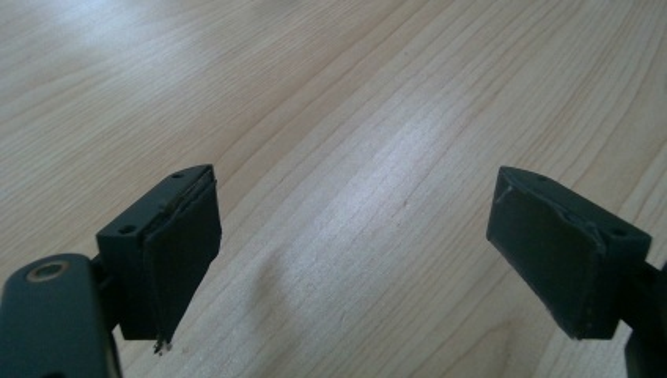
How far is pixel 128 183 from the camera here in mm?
150

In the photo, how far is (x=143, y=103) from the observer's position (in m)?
0.170

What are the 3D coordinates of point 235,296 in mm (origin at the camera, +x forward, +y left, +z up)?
(126, 37, -40)

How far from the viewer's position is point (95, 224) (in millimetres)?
142

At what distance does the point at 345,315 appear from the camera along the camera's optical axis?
122mm

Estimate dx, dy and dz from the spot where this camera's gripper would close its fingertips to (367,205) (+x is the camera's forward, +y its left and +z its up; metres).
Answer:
(0.028, -0.004, -0.005)

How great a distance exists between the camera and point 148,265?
6.7 cm

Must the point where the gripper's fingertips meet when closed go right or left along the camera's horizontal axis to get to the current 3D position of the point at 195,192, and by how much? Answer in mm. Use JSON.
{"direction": "left", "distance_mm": 45}

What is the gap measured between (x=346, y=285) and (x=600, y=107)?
0.140 m

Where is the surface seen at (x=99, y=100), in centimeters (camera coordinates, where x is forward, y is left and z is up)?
(17.3, 11.9, 4.6)

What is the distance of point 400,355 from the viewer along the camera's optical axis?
11.5 centimetres

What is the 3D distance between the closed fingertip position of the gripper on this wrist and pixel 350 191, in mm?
31

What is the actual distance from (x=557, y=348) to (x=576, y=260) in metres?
0.061

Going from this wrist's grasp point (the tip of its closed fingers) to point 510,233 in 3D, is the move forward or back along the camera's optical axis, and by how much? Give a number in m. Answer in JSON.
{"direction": "back", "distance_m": 0.019}

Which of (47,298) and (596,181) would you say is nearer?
(47,298)

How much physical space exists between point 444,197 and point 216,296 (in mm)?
97

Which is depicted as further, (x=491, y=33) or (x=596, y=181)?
(x=491, y=33)

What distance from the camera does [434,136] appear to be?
15.3 cm

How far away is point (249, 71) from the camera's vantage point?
0.176m

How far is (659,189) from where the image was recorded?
5.34 inches

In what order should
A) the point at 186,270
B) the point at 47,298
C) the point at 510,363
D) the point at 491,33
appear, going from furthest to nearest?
1. the point at 491,33
2. the point at 510,363
3. the point at 186,270
4. the point at 47,298

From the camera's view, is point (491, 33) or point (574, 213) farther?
point (491, 33)

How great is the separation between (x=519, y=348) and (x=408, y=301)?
1.54 inches

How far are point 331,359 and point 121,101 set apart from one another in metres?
0.158

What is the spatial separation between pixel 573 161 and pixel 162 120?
0.186 metres

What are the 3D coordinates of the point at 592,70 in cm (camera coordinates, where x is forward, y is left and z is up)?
(16.4, -12.6, 5.8)

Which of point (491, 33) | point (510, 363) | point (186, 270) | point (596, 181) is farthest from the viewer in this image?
point (491, 33)
